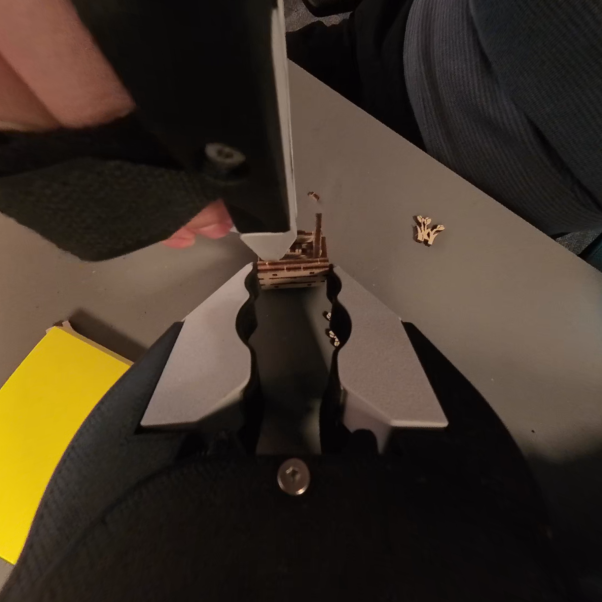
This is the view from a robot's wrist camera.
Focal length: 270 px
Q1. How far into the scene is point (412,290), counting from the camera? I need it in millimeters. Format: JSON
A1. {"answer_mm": 166}

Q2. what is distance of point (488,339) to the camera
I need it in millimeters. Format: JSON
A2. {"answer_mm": 164}

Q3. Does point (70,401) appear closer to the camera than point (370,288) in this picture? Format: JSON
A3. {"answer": true}

